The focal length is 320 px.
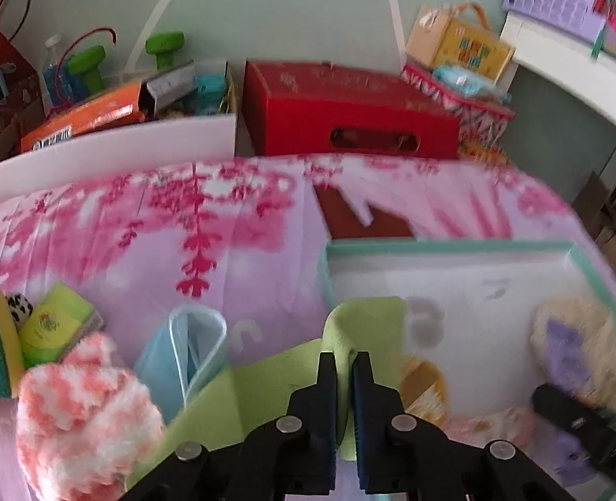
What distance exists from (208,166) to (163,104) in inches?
4.92

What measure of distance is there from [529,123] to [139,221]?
1151mm

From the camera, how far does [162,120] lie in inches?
14.13

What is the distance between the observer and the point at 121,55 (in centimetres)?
45.7

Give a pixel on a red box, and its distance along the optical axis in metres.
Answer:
(346, 114), 0.423 metres

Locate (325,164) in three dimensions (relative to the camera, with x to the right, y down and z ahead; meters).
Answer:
(0.019, -0.096, 0.348)

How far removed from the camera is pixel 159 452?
0.313ft

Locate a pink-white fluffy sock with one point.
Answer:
(81,422)

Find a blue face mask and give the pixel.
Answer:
(185, 354)

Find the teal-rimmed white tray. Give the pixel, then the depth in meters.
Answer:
(445, 247), 0.241 meters

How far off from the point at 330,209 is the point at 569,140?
130.2 cm

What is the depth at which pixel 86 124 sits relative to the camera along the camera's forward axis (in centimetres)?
29.9

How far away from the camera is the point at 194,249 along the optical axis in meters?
0.237

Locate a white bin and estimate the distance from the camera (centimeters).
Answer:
(101, 161), 30.3 centimeters

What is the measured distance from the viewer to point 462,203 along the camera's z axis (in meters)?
0.333

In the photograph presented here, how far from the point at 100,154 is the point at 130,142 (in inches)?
1.54

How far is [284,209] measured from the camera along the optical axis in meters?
0.284

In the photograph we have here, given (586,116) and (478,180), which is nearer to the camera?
(478,180)

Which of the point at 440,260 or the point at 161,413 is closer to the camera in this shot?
the point at 161,413

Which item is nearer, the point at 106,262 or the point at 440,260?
the point at 106,262

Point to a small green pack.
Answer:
(54, 322)

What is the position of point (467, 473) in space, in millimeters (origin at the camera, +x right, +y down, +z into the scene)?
(36, 51, 54)

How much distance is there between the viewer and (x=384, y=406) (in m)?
0.080
